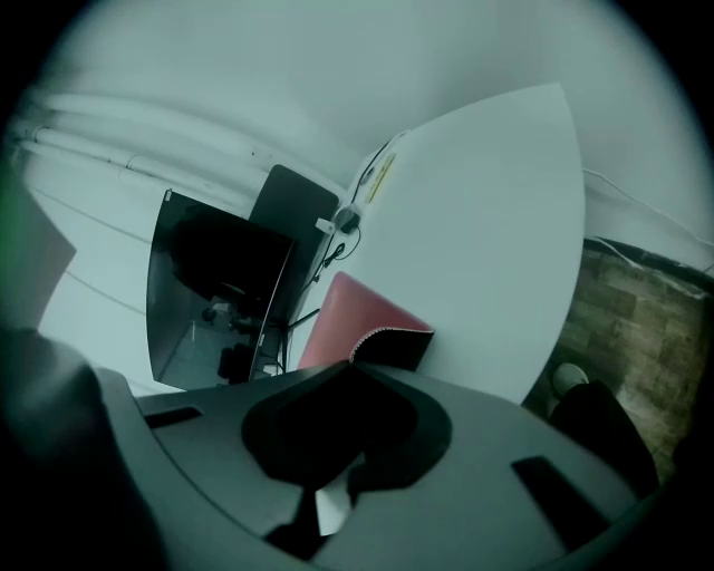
The camera sees point 336,250 at a depth of 45.8 cm.
Seen from the camera, point 283,206 lies at a depth of 47.4 cm.
In camera coordinates, the mat @ 363,325 has a depth of 27.8 cm.
The Euclidean distance from point 441,238 to point 336,250 measures 30.2 cm.
From the camera's viewpoint, the farther of point 287,148 and point 488,239 is point 287,148.
Point 454,307 sits 16.6 cm from the camera.
Comparing point 441,238 and point 413,226, the more distant object is point 413,226.
